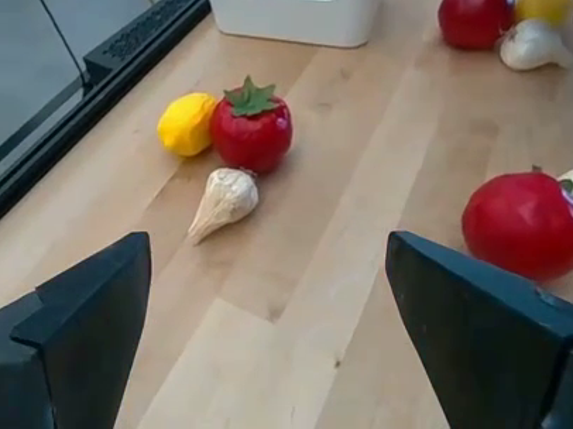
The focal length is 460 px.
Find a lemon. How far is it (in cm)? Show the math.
Location: (184, 126)
Opposite edges: (180, 154), (189, 94)
Apparent size = sqrt((189 - 180)^2 + (154 - 94)^2) = 61 px
True size ≈ 5.3 cm
Depth = focal length * true size / apparent size = 460 * 5.3 / 61 = 40.0 cm
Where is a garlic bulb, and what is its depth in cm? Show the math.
Location: (227, 203)
Opposite edges: (207, 183), (229, 223)
Apparent size = sqrt((229 - 207)^2 + (223 - 183)^2) = 46 px
True size ≈ 3.5 cm
Depth = focal length * true size / apparent size = 460 * 3.5 / 46 = 35.0 cm
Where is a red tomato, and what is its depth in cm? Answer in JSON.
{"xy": [525, 219], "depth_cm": 26.7}
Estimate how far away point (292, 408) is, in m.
0.27
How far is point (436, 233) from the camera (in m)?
0.33
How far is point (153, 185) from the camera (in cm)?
39.9
